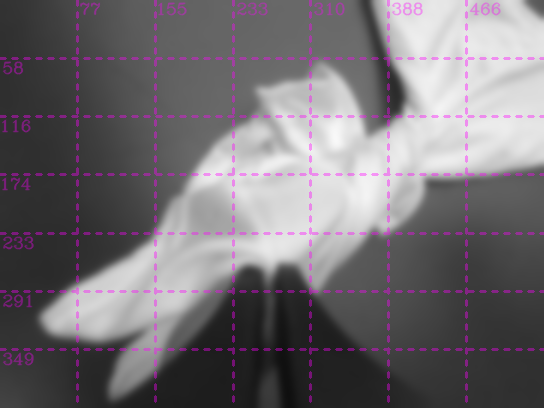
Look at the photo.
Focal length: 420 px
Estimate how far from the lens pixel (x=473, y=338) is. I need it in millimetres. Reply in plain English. 366 millimetres from the camera.
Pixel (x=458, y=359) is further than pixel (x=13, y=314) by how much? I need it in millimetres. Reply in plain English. Close to 55 millimetres.
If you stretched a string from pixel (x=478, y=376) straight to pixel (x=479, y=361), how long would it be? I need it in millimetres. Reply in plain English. It's about 12 millimetres.
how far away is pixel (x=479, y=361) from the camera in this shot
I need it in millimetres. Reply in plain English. About 362 millimetres from the camera.
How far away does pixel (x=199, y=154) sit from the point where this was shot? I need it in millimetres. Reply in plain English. 358 millimetres, roughly.
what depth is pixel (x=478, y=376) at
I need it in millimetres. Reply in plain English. That's 359 millimetres.
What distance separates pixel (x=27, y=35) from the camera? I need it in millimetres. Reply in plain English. The depth is 354 millimetres.
